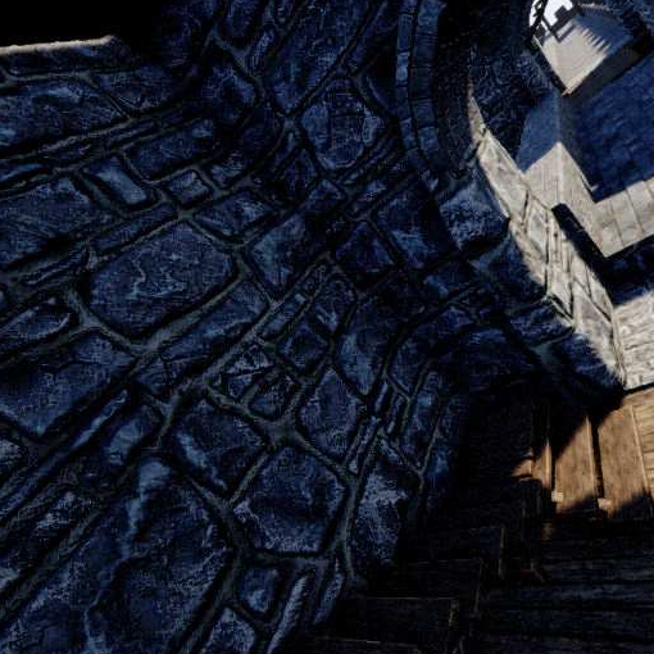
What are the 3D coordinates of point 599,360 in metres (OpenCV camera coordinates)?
(2.72, 0.34, 3.89)

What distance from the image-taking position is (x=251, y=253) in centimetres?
387

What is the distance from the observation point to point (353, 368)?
403cm

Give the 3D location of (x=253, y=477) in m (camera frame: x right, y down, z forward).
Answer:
(-0.51, 1.06, 2.95)

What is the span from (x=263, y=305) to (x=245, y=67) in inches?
87.9

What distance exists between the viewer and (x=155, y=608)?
2317 millimetres

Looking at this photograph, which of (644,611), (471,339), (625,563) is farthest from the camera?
(471,339)

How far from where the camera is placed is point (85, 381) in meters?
2.59

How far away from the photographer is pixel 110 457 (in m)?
2.50

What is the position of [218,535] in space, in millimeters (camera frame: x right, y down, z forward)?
(-672, 1313, 2659)

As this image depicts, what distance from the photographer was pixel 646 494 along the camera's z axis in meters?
3.13

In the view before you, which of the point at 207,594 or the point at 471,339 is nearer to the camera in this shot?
the point at 207,594

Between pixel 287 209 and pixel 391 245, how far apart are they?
1.15m

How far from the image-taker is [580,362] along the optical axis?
3.90m

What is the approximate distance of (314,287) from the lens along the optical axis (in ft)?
13.7

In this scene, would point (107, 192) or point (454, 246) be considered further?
point (454, 246)

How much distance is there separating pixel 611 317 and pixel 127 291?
5265 millimetres

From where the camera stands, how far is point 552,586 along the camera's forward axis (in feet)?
10.9

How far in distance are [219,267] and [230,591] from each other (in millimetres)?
2369

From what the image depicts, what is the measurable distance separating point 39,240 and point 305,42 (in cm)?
261

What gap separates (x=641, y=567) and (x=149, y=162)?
5.06m

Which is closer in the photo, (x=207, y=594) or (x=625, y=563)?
(x=207, y=594)

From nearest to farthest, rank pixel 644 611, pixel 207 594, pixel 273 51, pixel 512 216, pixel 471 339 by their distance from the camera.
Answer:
pixel 207 594, pixel 644 611, pixel 273 51, pixel 512 216, pixel 471 339
